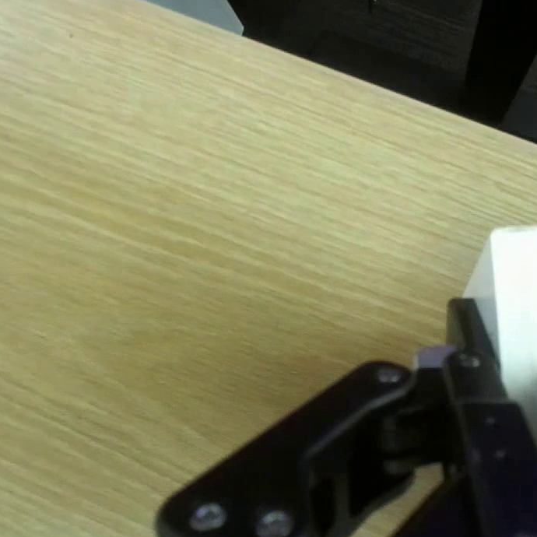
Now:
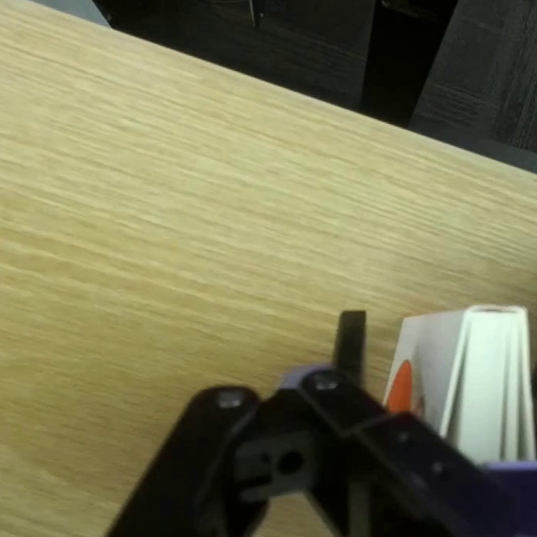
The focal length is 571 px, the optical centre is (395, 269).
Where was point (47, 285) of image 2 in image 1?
[193, 268]
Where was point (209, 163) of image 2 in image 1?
[333, 165]
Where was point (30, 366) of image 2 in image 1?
[178, 337]
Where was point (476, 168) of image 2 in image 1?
out of view
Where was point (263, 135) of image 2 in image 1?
[382, 140]
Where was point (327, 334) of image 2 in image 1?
[432, 328]
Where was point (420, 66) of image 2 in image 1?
[529, 45]
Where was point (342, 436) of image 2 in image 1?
on the gripper
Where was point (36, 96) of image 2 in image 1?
[188, 101]
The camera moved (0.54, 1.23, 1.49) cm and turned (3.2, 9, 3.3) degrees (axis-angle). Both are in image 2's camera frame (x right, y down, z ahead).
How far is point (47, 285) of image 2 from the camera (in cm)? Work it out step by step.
In image 1: (193, 268)
Lens distortion: small
Corrected for the turn = (193, 268) rotated by (-3.2, -9, -3.3) degrees = (86, 316)
Parallax in x = 86 - 47 = 39 px
Pixels from centre = 86 - 395 = -309 px
Depth = (focal length · move right - pixels from centre · move ahead) / parallax = (571 · 0.54 - (-309) · 1.49) / 39 = (308.34 - (-460.41)) / 39 = 768.75 / 39 = 19.7 cm
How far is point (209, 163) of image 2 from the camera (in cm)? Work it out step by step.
In image 1: (333, 165)
Lens distortion: small
Corrected for the turn = (333, 165) rotated by (-3.2, -9, -3.3) degrees = (236, 201)
Parallax in y = 201 - 163 = 38 px
Pixels from centre = 201 - 269 = -68 px
Depth = (focal length · move down - pixels from centre · move ahead) / parallax = (571 · 1.23 - (-68) · 1.49) / 38 = (702.33 - (-101.32)) / 38 = 803.65 / 38 = 21.1 cm
